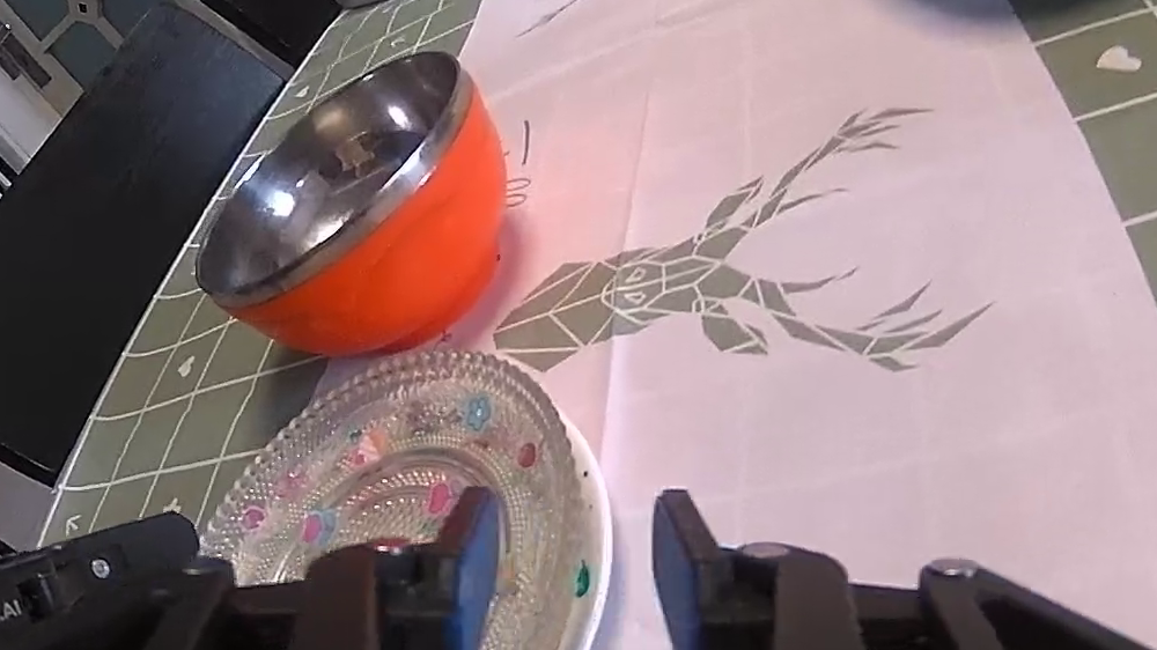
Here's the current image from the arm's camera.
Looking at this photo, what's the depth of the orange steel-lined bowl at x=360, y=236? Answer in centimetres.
approx. 26.4 cm
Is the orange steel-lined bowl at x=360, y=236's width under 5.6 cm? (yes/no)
no
